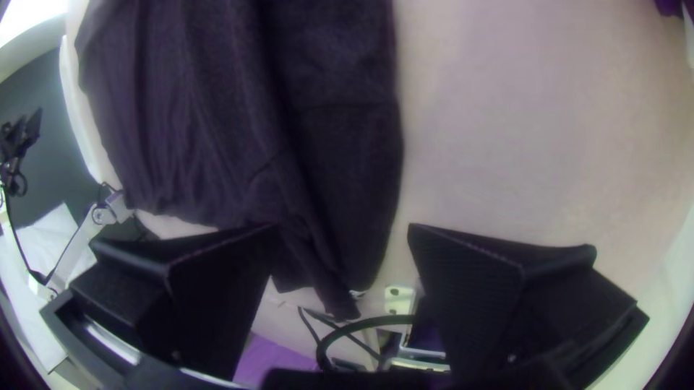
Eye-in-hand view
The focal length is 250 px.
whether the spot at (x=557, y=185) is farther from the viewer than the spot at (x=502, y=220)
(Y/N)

N

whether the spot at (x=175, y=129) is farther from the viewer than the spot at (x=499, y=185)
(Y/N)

Y

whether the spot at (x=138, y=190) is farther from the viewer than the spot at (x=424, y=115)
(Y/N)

Y

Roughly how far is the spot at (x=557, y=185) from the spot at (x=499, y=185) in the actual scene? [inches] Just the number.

1.5

